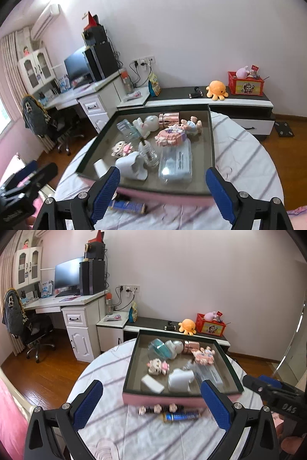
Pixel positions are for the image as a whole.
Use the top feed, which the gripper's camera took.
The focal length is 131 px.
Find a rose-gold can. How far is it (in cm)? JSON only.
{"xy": [168, 119], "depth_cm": 32.2}
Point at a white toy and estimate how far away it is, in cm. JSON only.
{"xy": [146, 125], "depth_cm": 32.6}
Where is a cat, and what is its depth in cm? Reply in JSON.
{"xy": [121, 148], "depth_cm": 29.9}
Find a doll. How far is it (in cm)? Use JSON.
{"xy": [191, 125], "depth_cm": 28.8}
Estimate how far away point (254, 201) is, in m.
0.060
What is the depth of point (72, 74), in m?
1.285
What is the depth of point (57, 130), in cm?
132.1
